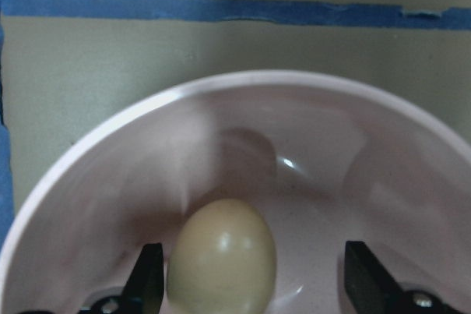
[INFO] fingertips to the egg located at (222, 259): 36 mm
